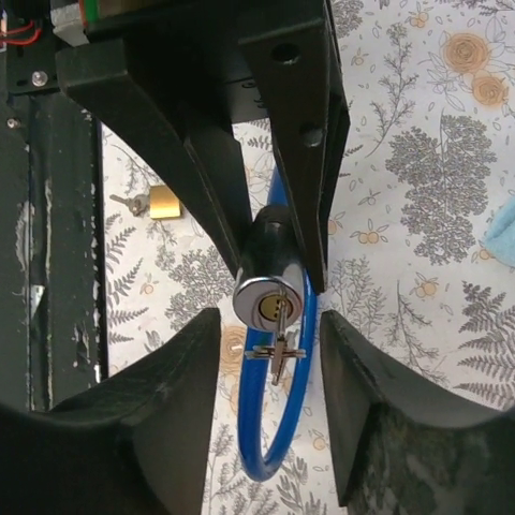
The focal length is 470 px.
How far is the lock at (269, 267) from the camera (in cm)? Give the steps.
Actual span ≈ 2.3 cm
Endpoints: (240, 262), (302, 273)
Span in the image = sqrt((302 - 240)^2 + (273 - 262)^2) = 63 px
Distance = focal length * actual span / span in the image = 470 * 2.3 / 63 = 17.2 cm
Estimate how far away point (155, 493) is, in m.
0.067
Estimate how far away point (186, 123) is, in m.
0.148
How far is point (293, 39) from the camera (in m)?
0.110
